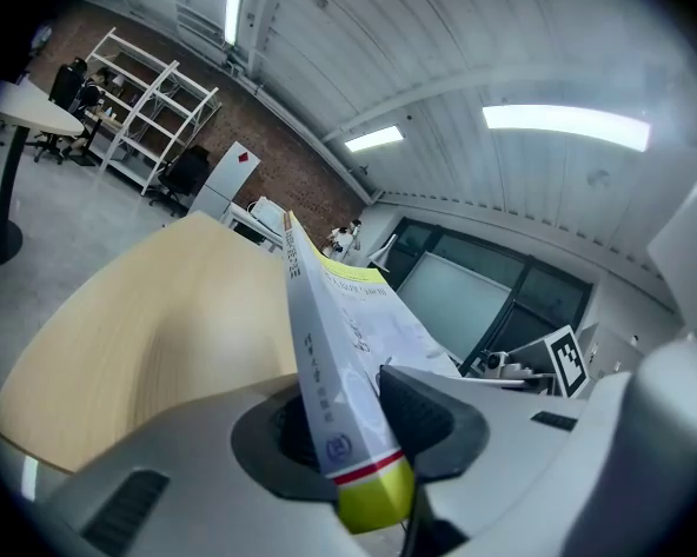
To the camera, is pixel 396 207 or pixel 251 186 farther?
pixel 396 207

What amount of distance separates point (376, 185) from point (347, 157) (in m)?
0.92

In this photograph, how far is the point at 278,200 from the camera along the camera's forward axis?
3.36m

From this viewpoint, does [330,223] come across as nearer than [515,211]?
No

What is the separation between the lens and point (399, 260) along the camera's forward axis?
11.191 feet

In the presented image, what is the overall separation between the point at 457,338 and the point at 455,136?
100.93 inches

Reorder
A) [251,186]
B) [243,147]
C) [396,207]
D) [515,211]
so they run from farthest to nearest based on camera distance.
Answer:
[396,207] > [251,186] > [243,147] > [515,211]

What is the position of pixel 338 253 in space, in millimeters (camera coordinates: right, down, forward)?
(-193, -473, 3376)

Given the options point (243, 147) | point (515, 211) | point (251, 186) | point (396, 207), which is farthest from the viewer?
point (396, 207)

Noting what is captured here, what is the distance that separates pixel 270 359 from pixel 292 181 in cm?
385.7

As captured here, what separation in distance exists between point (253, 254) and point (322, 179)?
3.54 m

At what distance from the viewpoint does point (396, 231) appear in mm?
3699

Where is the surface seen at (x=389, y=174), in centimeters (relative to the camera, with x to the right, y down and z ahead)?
(78.3, -204.1, 315.8)

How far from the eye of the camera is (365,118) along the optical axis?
1.89 m

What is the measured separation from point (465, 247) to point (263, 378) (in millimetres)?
3289

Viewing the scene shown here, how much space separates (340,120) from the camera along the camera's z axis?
7.880 ft

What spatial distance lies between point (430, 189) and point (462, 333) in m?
2.40

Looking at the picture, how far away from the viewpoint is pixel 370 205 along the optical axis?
14.004 feet

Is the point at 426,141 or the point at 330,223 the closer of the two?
the point at 426,141

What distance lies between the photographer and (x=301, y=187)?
3.48m

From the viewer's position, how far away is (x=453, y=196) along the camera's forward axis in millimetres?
2452

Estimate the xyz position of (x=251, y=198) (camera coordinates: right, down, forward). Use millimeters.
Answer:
(-1907, -1565, 3097)

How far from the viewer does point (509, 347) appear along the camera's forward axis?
1.69 meters
